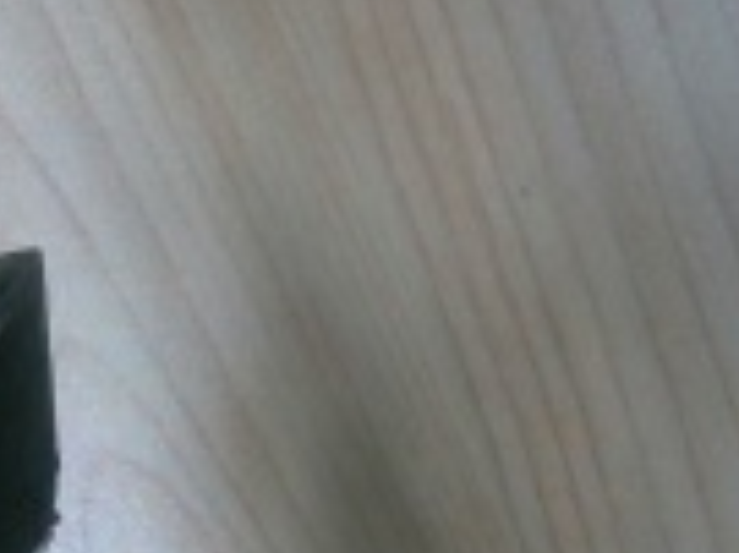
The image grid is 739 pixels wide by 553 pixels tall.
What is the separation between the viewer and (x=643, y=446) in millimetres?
149

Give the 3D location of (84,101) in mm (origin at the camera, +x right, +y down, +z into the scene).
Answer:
(-37, -23, 153)

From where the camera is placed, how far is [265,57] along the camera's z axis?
6.06 inches

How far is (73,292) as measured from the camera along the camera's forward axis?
151mm

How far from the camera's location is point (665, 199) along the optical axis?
0.15 metres

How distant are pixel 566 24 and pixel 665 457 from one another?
57mm

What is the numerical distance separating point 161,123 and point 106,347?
0.03 meters

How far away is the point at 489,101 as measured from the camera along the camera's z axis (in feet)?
0.50

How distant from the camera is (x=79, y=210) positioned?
0.15 metres

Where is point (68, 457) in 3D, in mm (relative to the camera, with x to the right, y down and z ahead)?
(-37, 22, 148)

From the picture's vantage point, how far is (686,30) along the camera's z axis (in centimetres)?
15.4

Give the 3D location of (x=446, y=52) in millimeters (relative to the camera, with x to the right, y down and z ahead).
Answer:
(10, -29, 154)

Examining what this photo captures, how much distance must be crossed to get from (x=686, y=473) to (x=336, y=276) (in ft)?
0.17

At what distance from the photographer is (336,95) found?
153mm

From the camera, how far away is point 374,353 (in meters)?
0.15

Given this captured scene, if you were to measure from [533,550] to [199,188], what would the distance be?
0.06 metres

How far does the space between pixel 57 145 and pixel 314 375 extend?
0.145 feet

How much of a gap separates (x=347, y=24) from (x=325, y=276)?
33 millimetres
